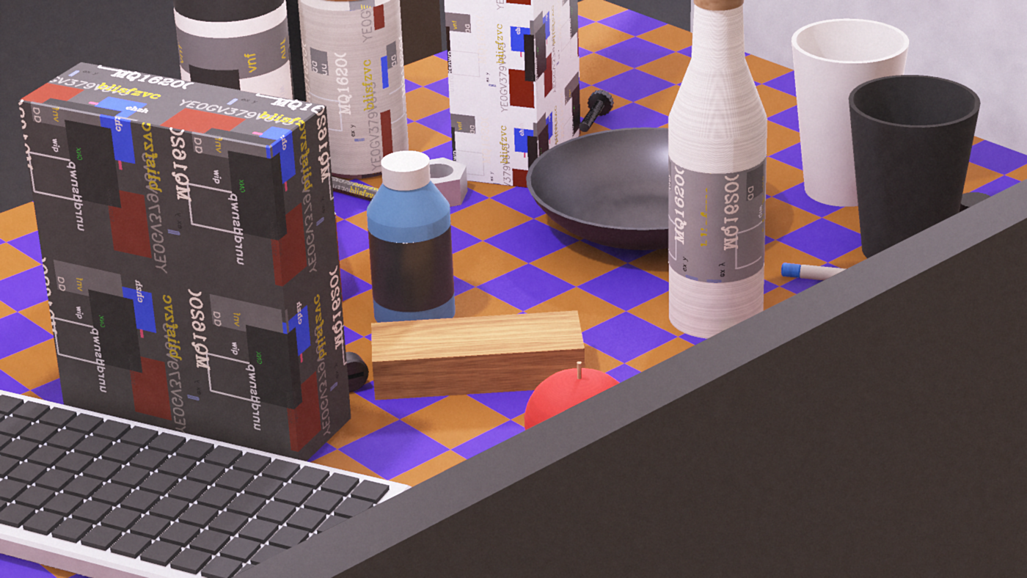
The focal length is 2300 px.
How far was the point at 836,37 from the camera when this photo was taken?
1.604 metres

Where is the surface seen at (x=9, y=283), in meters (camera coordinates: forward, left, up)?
(1.539, 0.338, 0.004)

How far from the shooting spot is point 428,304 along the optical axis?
1453 mm

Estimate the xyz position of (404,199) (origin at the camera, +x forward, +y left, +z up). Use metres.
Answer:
(1.426, 0.068, 0.055)

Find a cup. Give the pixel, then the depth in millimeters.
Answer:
(909, 158), 1462 millimeters

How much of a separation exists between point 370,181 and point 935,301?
0.887 m

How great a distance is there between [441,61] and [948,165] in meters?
0.520

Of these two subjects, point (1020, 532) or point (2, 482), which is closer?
point (1020, 532)

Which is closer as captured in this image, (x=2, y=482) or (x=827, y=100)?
(x=2, y=482)

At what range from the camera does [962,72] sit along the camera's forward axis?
185.4cm

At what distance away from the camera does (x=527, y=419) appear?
4.242ft

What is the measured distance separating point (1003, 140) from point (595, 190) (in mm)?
411

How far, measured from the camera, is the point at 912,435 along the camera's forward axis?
83.2cm

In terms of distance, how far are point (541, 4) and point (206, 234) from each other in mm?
402

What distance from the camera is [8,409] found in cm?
136.1

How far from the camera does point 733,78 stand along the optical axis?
1.371 meters

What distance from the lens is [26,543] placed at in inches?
49.02

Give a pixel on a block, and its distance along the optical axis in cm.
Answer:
(473, 353), 138.0 cm

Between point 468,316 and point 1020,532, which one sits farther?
point 468,316
